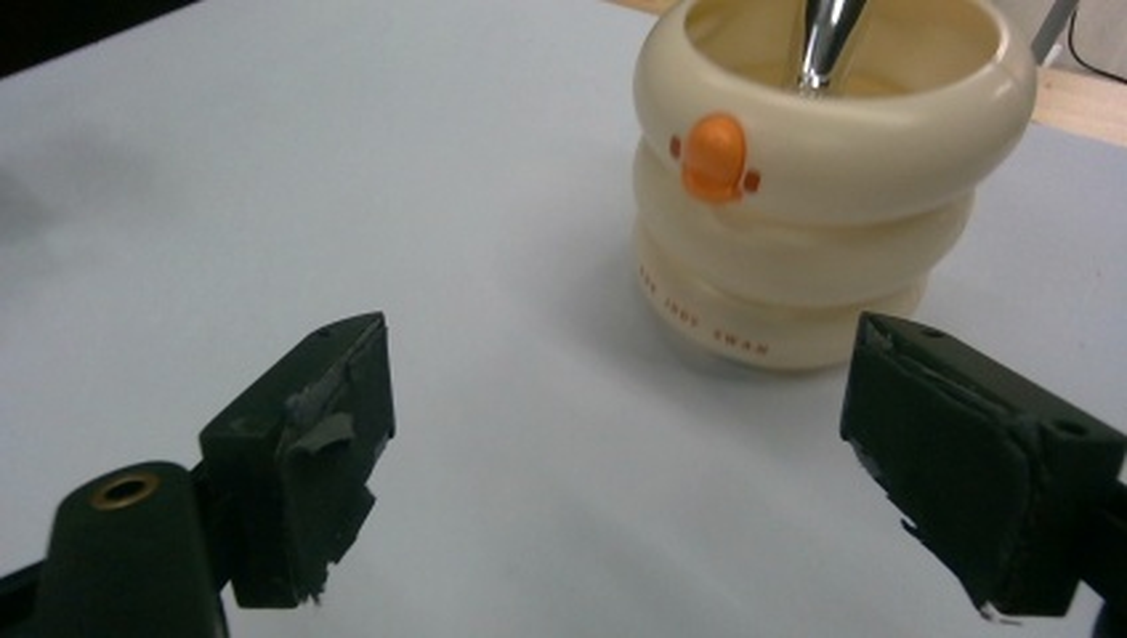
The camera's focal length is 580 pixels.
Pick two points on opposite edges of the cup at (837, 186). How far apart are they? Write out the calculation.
Physical size ≈ 9.3 cm
Edges: (633, 186), (976, 186)
Size in pixels = 976 − 633 = 343 px
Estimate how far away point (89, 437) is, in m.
0.213
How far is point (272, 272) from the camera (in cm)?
25.9
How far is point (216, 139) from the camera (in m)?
0.330
